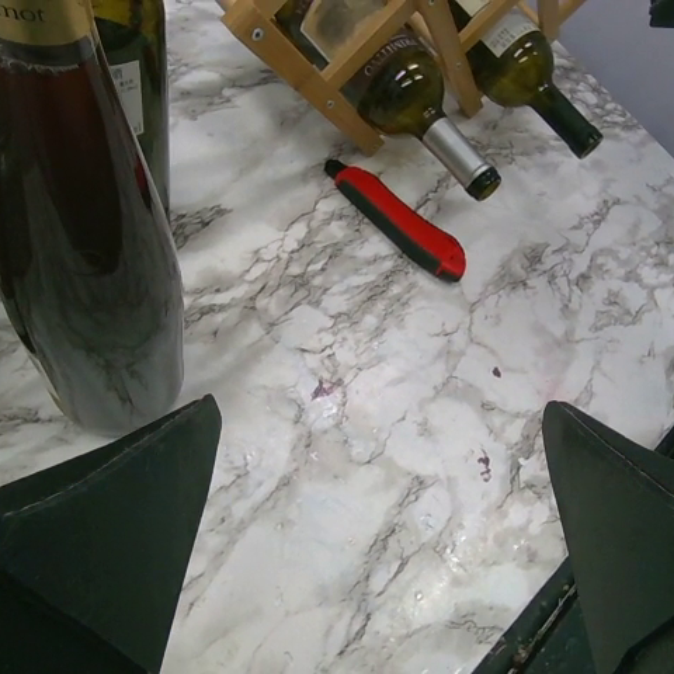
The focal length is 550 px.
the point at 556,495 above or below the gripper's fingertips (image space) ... below
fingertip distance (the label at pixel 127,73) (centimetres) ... 22.2
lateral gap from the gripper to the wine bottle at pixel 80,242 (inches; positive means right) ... -4.3
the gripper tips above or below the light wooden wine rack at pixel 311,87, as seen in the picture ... below
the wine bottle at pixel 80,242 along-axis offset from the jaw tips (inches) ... 2.8
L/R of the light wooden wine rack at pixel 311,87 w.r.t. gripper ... left
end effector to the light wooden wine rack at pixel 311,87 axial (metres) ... 0.307
